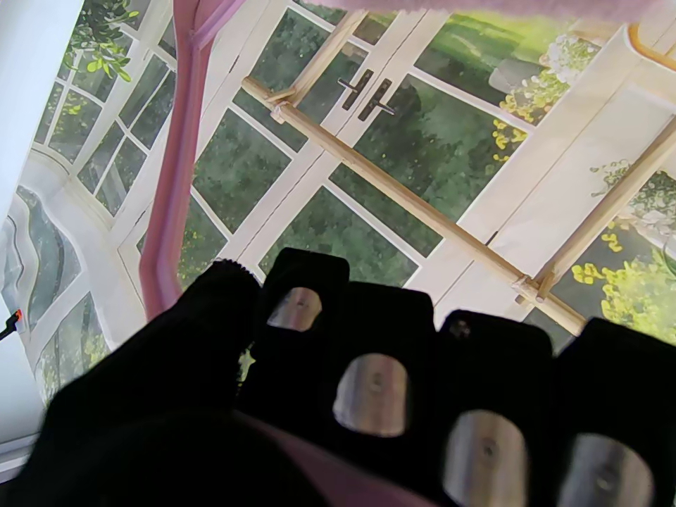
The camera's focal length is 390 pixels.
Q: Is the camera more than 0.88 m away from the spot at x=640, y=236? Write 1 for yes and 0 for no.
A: 0
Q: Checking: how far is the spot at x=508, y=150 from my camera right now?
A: 0.500 m
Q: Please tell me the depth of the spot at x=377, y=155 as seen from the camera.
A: 0.594 m
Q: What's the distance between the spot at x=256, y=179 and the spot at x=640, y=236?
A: 0.571 m
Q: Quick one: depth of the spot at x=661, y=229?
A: 0.420 m
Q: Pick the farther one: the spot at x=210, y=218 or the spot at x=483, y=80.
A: The spot at x=210, y=218
